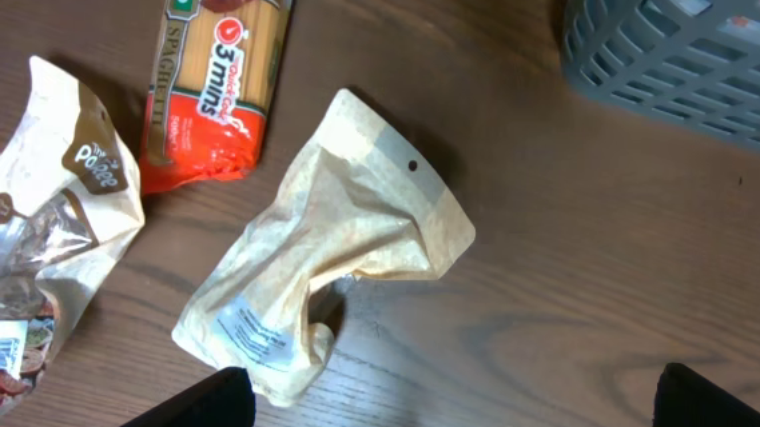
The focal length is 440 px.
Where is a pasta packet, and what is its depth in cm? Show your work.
Location: (215, 74)
Edges: (151, 84), (267, 105)
Size in the image = √((267 − 151)² + (105 − 84)²) = 118 px
True size ≈ 7.7 cm
Depth = focal length × true size ÷ size in the image = 440 × 7.7 ÷ 118 = 28.7 cm
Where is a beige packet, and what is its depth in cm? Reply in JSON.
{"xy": [366, 219], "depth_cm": 29.4}
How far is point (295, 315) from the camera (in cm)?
28.1
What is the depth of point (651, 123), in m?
0.348
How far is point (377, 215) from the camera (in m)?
0.297
